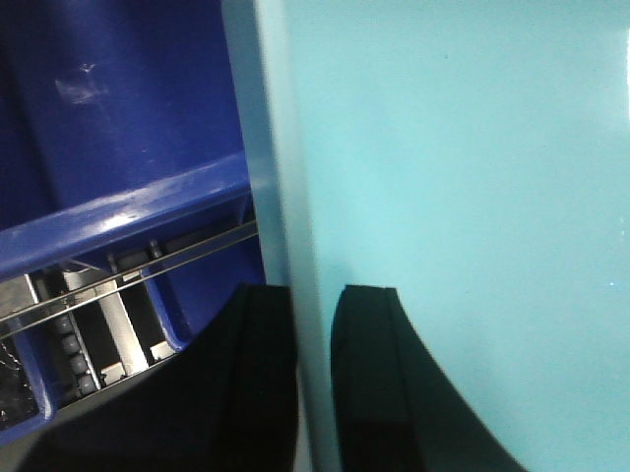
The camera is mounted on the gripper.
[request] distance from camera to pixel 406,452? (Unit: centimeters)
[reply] 6.4 cm.
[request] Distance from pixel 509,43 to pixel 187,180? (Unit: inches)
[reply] Approximately 6.3 in.
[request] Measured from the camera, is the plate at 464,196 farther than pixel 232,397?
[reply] yes
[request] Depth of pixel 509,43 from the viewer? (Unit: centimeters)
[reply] The depth is 19.9 cm.
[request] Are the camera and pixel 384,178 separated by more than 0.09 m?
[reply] yes
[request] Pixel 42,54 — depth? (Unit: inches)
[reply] Looks like 17.1 in.
